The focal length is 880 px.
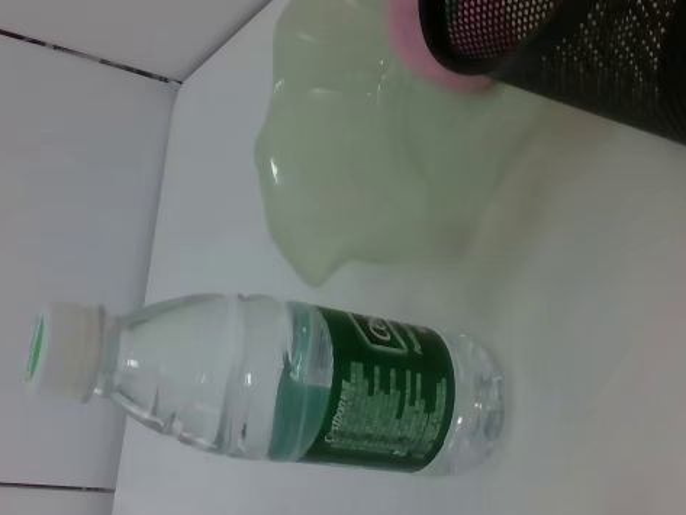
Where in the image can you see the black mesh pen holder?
(611, 32)

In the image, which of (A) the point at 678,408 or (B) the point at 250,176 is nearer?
(A) the point at 678,408

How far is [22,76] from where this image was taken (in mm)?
811

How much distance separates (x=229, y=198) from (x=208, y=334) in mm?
394

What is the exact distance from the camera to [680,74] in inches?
8.86

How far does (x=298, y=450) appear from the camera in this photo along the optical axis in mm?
310

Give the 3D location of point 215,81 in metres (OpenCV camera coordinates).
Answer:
(-0.112, -0.153, 0.772)

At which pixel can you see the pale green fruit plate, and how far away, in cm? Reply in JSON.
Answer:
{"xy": [348, 205], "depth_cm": 44.5}

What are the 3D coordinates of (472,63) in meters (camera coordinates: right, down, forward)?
(0.033, -0.050, 0.227)

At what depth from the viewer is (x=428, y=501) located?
0.377 meters

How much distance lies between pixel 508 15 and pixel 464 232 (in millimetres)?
145

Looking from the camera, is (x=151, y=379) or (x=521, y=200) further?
(x=521, y=200)

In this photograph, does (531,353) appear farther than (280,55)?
No

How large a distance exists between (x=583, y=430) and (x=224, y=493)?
32.9 centimetres

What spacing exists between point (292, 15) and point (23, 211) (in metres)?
0.424

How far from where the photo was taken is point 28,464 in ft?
2.601

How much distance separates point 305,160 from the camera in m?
0.463

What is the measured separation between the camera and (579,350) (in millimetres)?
316

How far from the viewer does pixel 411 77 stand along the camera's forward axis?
447 mm
